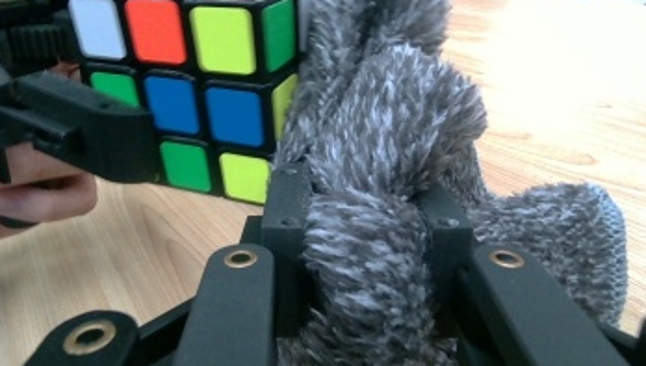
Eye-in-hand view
Can you tell how far point (221, 262) is from the camera? [millimetres] Roughly is fine. Just the number. -> 69
Depth to point (25, 255), please. [millimetres] Roughly is fine. Just the number. -> 277
What's the distance from my viewpoint to point (424, 88)? [millimetres] Roughly is fine. Just the number. -> 85
Tell me which of point (452, 301) and point (555, 125) sits nearer to the lens. -> point (452, 301)
what is distance of point (383, 143) to the camera
[millimetres] Roughly is fine. Just the number. -> 85
Are the camera and point (375, 138) separated by more than 200 millimeters? (yes/no) -> no
